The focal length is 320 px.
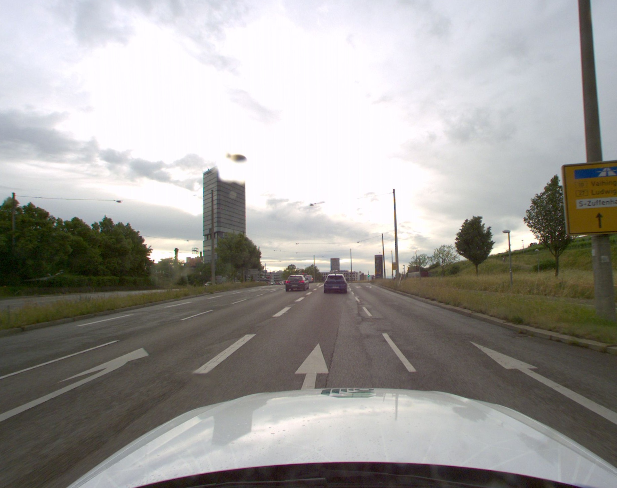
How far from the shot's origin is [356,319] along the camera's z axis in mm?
9438

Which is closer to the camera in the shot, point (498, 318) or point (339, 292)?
point (498, 318)

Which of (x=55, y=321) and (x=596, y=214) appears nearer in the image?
(x=596, y=214)

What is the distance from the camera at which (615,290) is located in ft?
39.1

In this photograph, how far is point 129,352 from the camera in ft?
21.4

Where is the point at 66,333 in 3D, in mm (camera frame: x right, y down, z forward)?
(-6680, 2501, 9707)

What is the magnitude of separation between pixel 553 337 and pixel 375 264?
50616mm

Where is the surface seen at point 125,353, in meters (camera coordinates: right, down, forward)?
(-3.42, 2.07, 6.45)

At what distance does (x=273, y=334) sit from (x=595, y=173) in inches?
347

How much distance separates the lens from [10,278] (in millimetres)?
37968

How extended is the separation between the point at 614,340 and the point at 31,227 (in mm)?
50307

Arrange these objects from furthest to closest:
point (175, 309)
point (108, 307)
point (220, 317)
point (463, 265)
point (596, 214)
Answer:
point (463, 265), point (108, 307), point (175, 309), point (220, 317), point (596, 214)

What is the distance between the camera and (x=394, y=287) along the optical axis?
83.0ft

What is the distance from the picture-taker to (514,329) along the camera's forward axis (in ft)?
23.8

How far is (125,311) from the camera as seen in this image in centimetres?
1571

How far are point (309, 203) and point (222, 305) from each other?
2559 cm

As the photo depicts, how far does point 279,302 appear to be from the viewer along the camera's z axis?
15.7m

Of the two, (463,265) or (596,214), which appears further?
(463,265)

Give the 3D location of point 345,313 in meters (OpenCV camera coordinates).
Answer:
(1.34, 2.43, 11.17)

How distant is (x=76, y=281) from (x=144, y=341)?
4888 cm

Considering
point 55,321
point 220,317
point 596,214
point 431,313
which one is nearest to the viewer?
point 596,214

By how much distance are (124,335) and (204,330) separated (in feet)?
6.62

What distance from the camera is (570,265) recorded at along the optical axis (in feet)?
147
